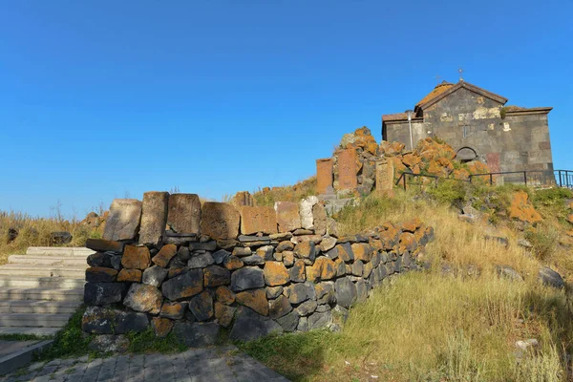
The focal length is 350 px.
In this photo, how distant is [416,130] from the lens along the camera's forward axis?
2223 cm

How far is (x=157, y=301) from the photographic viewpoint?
4070mm

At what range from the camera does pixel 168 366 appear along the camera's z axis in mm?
3568

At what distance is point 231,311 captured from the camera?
4.23 metres

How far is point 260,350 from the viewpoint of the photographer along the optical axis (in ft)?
13.2

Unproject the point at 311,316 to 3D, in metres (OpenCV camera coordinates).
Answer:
(0.34, 1.68, 4.67)

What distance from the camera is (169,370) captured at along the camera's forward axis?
348cm

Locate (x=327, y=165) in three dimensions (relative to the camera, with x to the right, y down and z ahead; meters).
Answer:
(1.56, -0.97, 13.45)

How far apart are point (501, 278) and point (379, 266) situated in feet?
6.97

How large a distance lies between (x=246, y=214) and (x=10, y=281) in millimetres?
4063

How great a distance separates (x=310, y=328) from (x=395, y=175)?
10.4 meters

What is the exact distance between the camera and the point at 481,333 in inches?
173

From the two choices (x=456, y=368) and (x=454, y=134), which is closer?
(x=456, y=368)

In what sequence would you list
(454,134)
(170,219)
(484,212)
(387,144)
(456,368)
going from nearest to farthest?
(456,368) < (170,219) < (484,212) < (387,144) < (454,134)

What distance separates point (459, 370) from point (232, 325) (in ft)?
8.21

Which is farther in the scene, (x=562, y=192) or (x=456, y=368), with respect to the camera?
(x=562, y=192)

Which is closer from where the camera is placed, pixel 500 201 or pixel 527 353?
pixel 527 353

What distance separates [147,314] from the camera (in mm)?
4066

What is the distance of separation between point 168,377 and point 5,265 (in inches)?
199

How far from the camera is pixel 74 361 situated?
369cm

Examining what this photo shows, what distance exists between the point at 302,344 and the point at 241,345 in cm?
72

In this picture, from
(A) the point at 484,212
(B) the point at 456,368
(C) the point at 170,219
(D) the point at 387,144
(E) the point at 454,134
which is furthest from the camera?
(E) the point at 454,134

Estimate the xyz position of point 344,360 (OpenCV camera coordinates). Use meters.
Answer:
(0.65, 1.91, 3.93)
